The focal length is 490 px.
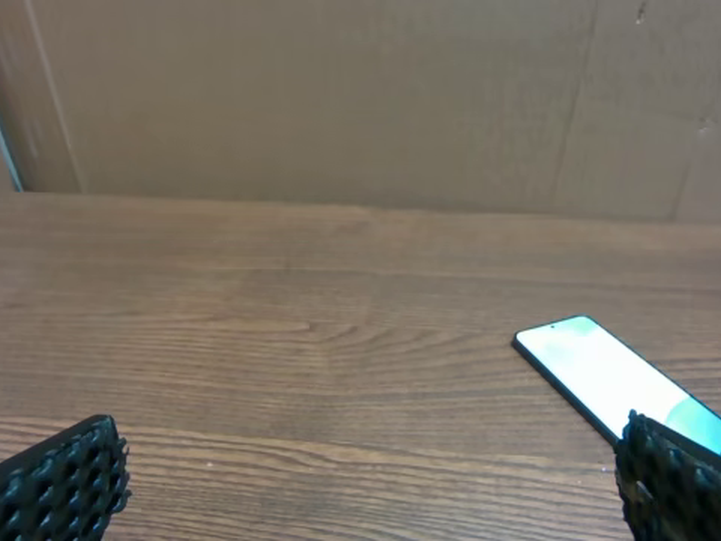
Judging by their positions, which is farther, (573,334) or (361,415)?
(573,334)

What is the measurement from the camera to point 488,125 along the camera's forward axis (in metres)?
0.567

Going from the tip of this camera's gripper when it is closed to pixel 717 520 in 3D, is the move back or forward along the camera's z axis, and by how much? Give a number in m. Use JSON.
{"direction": "back", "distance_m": 0.024}

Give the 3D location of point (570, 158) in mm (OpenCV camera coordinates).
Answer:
(246, -131, 572)

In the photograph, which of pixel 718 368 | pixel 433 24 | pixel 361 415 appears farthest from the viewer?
pixel 433 24

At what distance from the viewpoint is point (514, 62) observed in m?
0.530

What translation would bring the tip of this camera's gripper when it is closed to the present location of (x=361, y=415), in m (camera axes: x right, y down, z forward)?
(0.002, 0.061, 0.226)

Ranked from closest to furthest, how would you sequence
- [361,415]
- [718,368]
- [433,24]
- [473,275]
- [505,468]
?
[505,468] < [361,415] < [718,368] < [473,275] < [433,24]

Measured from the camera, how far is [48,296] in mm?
441

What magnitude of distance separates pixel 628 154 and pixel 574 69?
12.0cm

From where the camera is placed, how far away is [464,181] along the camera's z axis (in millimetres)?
604

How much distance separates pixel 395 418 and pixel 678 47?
0.486 m

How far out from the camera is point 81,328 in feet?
1.314

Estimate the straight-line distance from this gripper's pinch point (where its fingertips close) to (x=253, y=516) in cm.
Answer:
19.9

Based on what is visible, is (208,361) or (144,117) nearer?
(208,361)

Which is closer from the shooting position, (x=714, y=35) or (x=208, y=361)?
(x=208, y=361)

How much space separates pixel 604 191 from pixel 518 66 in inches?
7.24

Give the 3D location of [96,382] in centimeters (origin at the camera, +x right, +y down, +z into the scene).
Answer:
(-18.8, 8.0, 34.5)

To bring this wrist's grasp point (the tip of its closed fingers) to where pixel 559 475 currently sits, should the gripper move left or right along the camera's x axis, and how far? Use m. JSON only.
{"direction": "right", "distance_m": 0.117}

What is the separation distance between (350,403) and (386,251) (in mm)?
220

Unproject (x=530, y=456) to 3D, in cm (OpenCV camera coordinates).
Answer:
(10.3, 11.2, 29.3)

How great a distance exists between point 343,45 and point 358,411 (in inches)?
16.11

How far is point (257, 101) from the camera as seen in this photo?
0.589 metres

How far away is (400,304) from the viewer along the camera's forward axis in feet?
1.421

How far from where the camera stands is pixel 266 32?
21.58 inches

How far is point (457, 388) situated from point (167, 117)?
0.498m

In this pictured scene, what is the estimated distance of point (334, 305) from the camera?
1.411 ft
